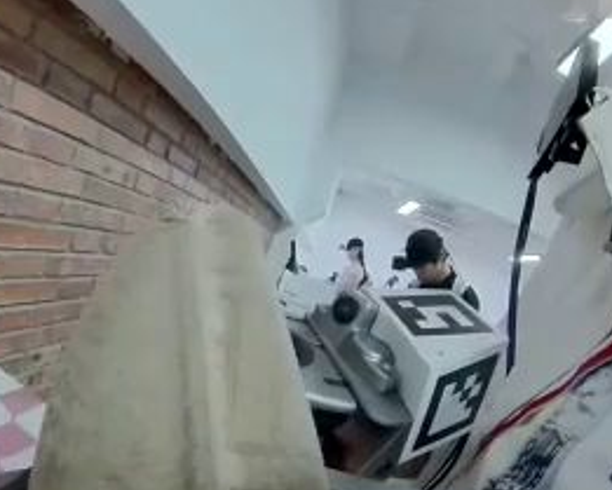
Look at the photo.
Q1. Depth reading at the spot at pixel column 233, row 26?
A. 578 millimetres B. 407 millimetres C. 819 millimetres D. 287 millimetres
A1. C. 819 millimetres

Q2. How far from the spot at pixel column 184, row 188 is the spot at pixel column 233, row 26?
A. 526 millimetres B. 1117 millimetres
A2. A. 526 millimetres

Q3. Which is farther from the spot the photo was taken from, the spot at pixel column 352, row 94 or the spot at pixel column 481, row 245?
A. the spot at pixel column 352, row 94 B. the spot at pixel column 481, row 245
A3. B. the spot at pixel column 481, row 245

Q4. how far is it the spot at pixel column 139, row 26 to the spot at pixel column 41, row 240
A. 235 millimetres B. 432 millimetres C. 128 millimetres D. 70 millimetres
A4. B. 432 millimetres

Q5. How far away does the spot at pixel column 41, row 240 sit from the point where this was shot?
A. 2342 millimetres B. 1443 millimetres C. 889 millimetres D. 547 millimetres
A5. D. 547 millimetres

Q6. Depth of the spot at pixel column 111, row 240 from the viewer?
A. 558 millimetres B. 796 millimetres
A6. B. 796 millimetres

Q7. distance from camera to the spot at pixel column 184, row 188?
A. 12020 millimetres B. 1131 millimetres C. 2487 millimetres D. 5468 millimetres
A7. B. 1131 millimetres

